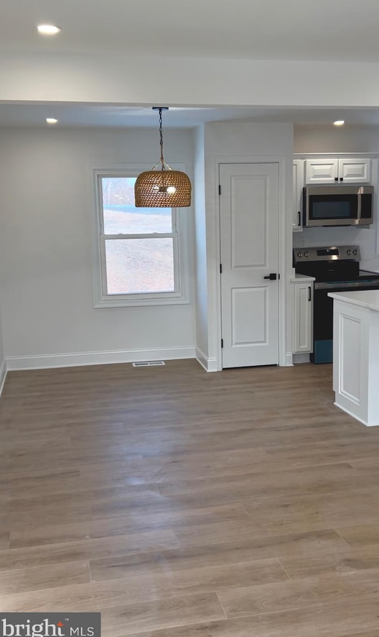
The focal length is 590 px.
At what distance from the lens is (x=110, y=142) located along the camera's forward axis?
609 centimetres

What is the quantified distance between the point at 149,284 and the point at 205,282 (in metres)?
0.75

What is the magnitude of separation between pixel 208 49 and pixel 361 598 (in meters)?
3.05

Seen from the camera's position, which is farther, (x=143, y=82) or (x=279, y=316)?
(x=279, y=316)

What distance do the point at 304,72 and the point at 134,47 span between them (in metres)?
1.18

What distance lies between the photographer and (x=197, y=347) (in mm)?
6531

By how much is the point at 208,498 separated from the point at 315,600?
3.33 feet

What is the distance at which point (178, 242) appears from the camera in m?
6.39

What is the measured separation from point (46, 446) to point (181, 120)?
3.18 m

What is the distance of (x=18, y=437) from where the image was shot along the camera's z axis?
4340mm

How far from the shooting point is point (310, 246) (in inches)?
264

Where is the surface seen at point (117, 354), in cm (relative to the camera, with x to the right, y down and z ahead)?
(-78, 39, 643)

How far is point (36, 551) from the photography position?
2813 millimetres

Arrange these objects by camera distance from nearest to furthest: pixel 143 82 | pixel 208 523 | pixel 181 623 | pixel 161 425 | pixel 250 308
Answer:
pixel 181 623, pixel 208 523, pixel 143 82, pixel 161 425, pixel 250 308

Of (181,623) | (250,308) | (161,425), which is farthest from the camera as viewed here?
(250,308)

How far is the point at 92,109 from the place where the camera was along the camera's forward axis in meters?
4.81

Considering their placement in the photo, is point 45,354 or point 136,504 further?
point 45,354

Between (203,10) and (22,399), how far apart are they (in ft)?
11.7

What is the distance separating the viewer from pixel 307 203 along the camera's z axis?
6.18 m

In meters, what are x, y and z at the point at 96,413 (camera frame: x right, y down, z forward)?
(-0.75, 0.78, 4.82)

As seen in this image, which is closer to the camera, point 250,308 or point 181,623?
point 181,623

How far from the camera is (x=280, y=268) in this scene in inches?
238

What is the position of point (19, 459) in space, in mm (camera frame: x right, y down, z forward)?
(-1122, 932, 3934)
